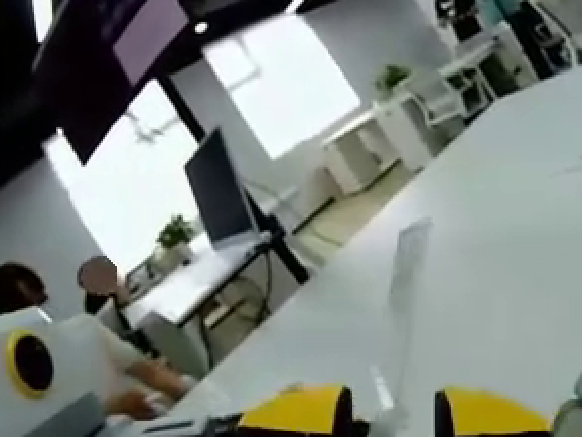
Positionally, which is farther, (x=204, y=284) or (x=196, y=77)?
(x=196, y=77)

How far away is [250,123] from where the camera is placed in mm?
5234

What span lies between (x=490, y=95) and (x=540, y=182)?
323.5 cm

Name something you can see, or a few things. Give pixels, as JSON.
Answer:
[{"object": "clear divider", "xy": [405, 288]}]

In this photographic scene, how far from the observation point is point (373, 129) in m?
4.751

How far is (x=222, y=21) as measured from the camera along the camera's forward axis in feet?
17.088

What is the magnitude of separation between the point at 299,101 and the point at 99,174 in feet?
8.754

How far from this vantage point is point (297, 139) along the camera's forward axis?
5.343 meters

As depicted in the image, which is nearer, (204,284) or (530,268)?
(530,268)

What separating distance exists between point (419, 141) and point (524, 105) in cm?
295.3

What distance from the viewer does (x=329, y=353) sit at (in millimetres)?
508

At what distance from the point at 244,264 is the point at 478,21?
12.759 ft

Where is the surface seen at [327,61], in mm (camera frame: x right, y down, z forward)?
(436, -2147, 5563)

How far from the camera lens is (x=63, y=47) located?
0.966 metres

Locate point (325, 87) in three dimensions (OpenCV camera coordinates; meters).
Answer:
(0.417, -1.745, 5.512)

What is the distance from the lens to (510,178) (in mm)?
594

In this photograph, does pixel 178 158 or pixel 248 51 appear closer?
pixel 178 158

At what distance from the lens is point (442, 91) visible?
3.324m
